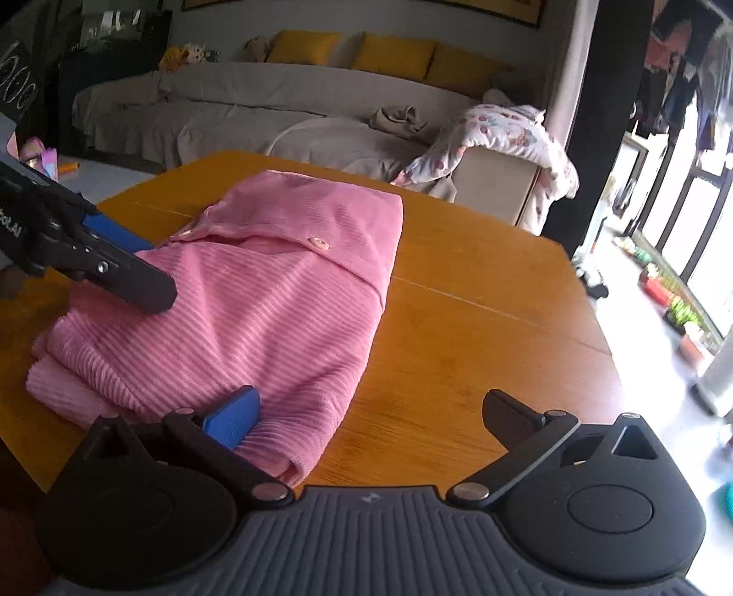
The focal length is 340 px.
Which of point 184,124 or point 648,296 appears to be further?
point 648,296

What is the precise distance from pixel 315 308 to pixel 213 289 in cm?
5.6

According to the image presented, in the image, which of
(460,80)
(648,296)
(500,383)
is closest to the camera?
(500,383)

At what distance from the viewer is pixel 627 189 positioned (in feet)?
9.38

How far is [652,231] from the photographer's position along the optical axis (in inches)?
103.04

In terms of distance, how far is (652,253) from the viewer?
241.6 centimetres

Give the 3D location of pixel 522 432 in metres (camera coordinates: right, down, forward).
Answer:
(0.047, 0.037, 0.094)

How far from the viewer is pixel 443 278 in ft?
1.04

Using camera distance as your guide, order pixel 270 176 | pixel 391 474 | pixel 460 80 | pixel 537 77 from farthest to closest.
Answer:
1. pixel 460 80
2. pixel 537 77
3. pixel 270 176
4. pixel 391 474

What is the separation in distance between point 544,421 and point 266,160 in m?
0.55

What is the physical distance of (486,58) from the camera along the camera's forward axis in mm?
1252

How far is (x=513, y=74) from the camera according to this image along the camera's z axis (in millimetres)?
1176

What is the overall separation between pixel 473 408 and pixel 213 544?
7.33 inches

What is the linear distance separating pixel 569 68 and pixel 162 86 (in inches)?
95.29

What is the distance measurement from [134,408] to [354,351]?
11.7 cm

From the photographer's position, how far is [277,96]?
1.54 m

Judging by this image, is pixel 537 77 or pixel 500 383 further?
pixel 537 77

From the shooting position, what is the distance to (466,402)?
0.669ft

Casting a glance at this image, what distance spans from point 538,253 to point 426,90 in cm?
130.8

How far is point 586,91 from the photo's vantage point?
914mm

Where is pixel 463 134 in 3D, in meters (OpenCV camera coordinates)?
(0.245, -0.466, 0.792)

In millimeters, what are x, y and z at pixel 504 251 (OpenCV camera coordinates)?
(169, -76, 405)

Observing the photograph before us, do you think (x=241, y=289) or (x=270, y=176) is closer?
(x=241, y=289)
